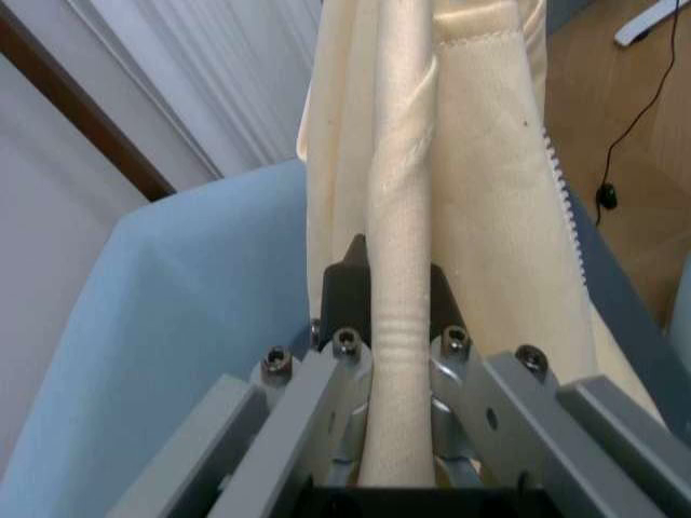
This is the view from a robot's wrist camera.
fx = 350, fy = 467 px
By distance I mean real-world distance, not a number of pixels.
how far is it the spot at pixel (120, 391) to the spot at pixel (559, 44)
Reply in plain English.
Estimated: 155.4cm.
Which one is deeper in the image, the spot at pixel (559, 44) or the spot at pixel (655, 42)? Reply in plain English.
The spot at pixel (559, 44), it's more distant.
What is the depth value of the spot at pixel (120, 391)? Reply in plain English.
Depth: 48.2cm.
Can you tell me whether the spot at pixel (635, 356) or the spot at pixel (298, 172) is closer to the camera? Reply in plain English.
Looks like the spot at pixel (635, 356).
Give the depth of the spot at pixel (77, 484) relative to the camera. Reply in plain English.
It's roughly 40.9cm from the lens.
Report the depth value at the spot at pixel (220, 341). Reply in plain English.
About 66.3cm from the camera.
